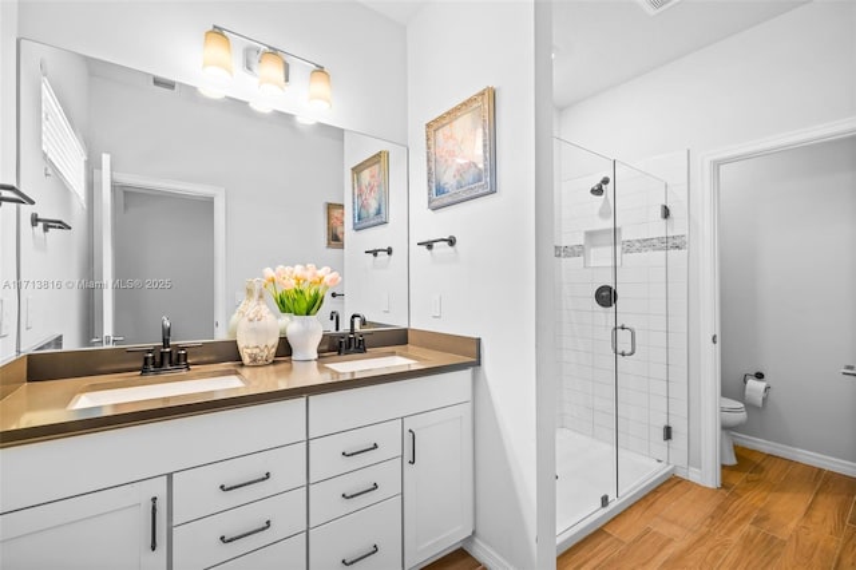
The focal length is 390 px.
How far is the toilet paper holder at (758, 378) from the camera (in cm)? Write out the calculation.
Edge pixels: (743, 379), (770, 386)
Physical size ≈ 20.6 cm
Apparent size = √((770 - 743)² + (386 - 379)²) = 28 px
Depth = focal length × physical size / apparent size = 390 × 20.6 / 28 = 286.9 cm
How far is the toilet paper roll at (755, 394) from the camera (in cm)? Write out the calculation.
Edge pixels: (760, 379), (754, 406)
Physical size ≈ 19.4 cm
Apparent size = √((760 - 754)² + (406 - 379)²) = 28 px
Depth = focal length × physical size / apparent size = 390 × 19.4 / 28 = 270.2 cm
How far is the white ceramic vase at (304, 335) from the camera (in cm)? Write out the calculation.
Edge pixels: (304, 315), (304, 361)
Physical size ≈ 20.1 cm
Apparent size = 361 - 315 = 46 px
Depth = focal length × physical size / apparent size = 390 × 20.1 / 46 = 170.4 cm
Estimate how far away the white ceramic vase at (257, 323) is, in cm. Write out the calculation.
Edge pixels: (258, 280), (257, 366)
Physical size ≈ 35.3 cm
Apparent size = √((258 - 257)² + (366 - 280)²) = 86 px
Depth = focal length × physical size / apparent size = 390 × 35.3 / 86 = 160.1 cm
